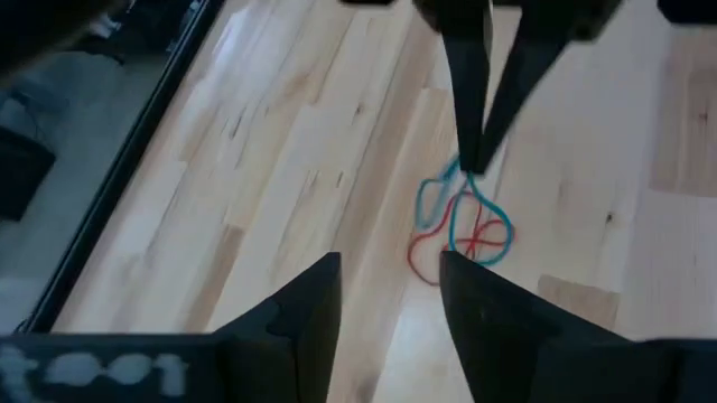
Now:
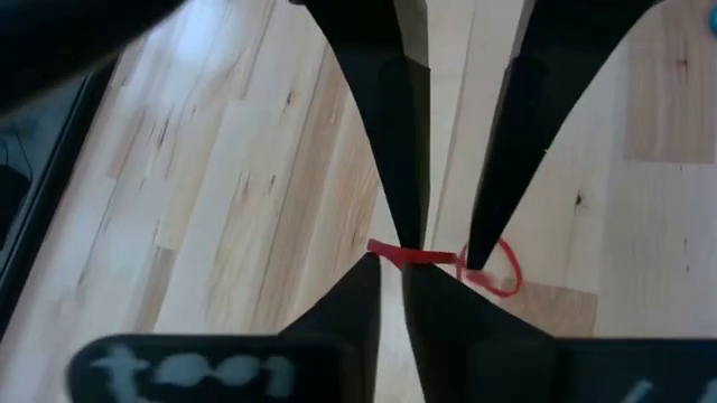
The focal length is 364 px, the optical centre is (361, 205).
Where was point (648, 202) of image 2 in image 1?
[667, 224]
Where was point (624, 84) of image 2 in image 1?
[654, 128]
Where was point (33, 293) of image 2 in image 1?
[102, 255]
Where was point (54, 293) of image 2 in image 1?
[123, 257]
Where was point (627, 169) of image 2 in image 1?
[652, 196]
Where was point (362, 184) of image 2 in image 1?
[422, 187]
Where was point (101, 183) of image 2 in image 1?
[173, 164]
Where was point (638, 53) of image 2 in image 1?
[667, 104]
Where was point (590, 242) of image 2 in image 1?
[617, 252]
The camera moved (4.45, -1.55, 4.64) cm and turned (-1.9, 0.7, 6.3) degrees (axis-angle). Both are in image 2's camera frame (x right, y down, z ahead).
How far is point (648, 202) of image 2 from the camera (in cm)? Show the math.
Match in image 1: (667, 224)
Lens distortion: small
With the camera's turn undone = (667, 224) rotated by (1.9, -0.7, -6.3) degrees = (659, 179)
Shift in y = 179 − 202 = -23 px
Pixels from centre = 179 − 205 = -26 px
Depth = (focal length × move down − pixels from centre × move ahead) ÷ shift = (364 × (-1.55) − (-26) × 4.64) ÷ (-23) = (-564.2 − (-120.64)) ÷ (-23) = -443.56 ÷ (-23) = 19.3 cm
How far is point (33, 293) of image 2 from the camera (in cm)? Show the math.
Match in image 1: (102, 255)
Lens distortion: small
With the camera's turn undone = (102, 255) rotated by (1.9, -0.7, -6.3) degrees = (103, 272)
Shift in x = 103 − 33 = 70 px
Pixels from centre = 103 − 361 = -258 px
Depth = (focal length × move right − pixels from centre × move ahead) ÷ shift = (364 × 4.45 − (-258) × 4.64) ÷ 70 = (1619.8 − (-1197.12)) ÷ 70 = 2816.92 ÷ 70 = 40.2 cm
